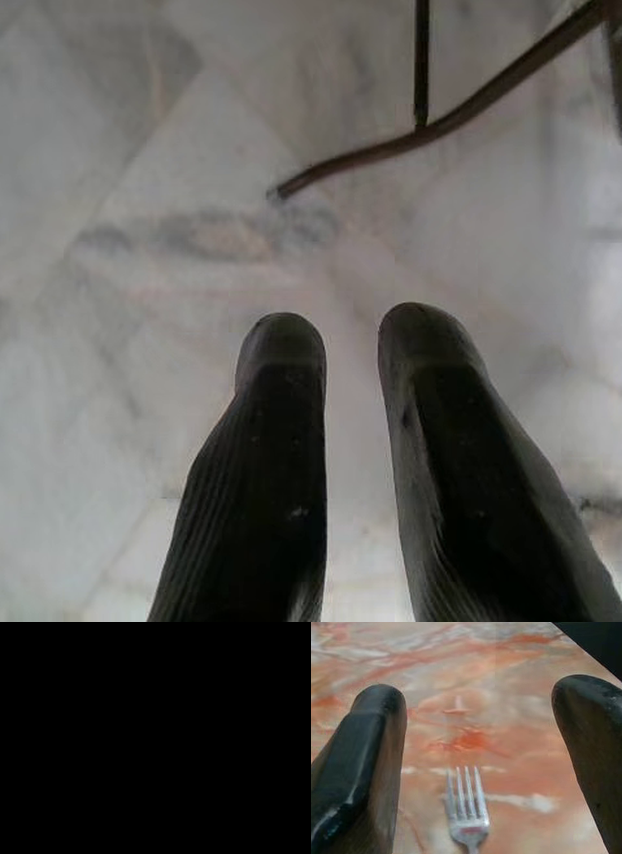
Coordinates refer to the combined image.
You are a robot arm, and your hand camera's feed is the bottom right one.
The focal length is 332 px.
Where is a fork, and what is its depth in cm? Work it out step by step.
Position in the image: (467, 817)
Edge pixels: (453, 839), (488, 833)
Apparent size = sqrt((488 - 453)^2 + (839 - 833)^2) = 36 px
Physical size ≈ 2.1 cm
Distance from the camera = focal length * physical size / apparent size = 332 * 2.1 / 36 = 19.4 cm
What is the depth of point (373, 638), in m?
0.57
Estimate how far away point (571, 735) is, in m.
0.10
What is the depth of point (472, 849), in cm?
18.5
